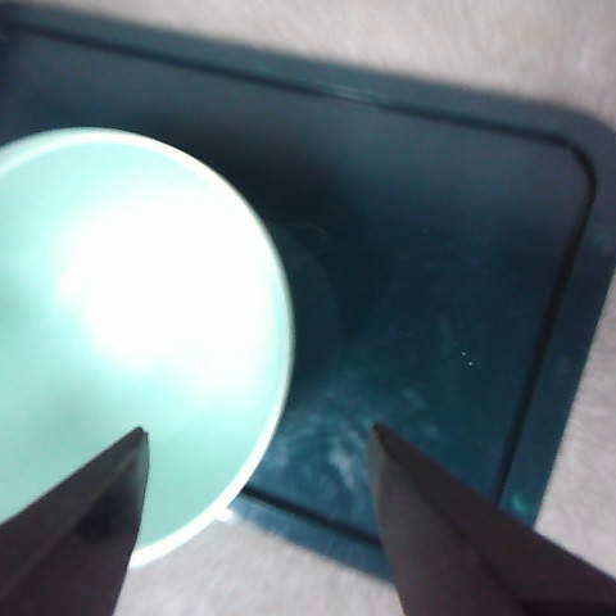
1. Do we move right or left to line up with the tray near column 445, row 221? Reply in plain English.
Pretty sure it's right.
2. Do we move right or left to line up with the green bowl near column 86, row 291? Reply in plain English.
Pretty sure it's left.
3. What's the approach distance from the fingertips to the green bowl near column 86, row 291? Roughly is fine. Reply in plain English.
Estimated 0.10 m.
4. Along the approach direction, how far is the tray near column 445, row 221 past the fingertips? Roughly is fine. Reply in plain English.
Roughly 0.09 m.
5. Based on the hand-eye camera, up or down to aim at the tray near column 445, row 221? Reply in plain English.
Go up.
